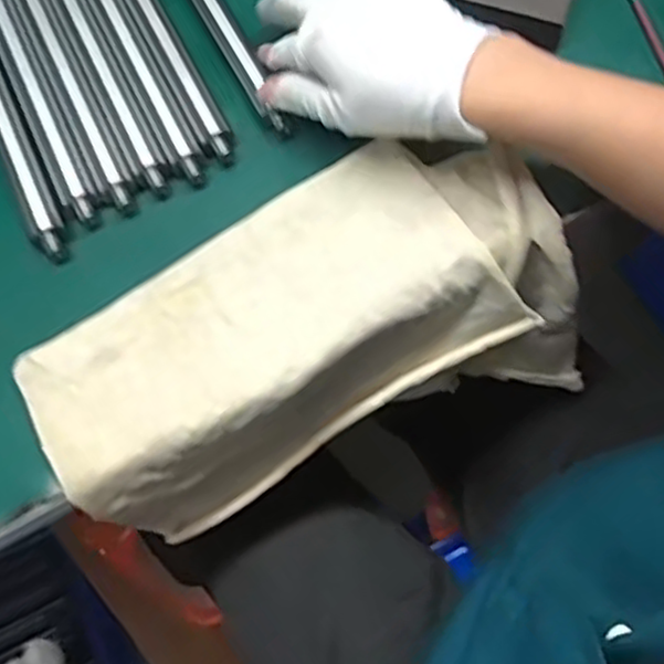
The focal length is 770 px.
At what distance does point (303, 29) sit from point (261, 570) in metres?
0.342

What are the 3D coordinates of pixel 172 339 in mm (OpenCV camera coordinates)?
(-78, 1, 405)

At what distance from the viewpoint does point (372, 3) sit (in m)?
0.385

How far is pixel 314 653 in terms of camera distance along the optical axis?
20.06 inches

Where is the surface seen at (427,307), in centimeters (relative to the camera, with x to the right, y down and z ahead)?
(5.1, -1.4, 40.8)

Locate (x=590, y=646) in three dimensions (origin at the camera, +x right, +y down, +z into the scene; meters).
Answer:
(0.081, 0.096, 0.248)

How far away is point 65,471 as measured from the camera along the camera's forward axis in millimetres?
388

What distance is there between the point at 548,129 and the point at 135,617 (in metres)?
0.784

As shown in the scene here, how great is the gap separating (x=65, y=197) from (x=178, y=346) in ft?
0.353

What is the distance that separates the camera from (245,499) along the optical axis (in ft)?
1.562

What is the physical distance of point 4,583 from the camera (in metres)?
1.041

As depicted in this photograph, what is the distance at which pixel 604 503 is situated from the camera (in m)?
0.291

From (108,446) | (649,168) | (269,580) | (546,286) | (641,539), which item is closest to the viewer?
(641,539)

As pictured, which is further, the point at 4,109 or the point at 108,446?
the point at 4,109

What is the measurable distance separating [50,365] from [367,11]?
23.6 centimetres

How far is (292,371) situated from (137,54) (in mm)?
218

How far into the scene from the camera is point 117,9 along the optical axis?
473 mm

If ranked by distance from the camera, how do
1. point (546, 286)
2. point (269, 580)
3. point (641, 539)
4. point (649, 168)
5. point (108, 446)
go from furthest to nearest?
point (269, 580), point (546, 286), point (108, 446), point (649, 168), point (641, 539)

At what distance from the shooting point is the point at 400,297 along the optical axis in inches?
15.86

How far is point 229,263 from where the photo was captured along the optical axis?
0.415 metres

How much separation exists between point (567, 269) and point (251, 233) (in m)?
0.175

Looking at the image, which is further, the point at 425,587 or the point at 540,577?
the point at 425,587

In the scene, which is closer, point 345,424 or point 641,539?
point 641,539
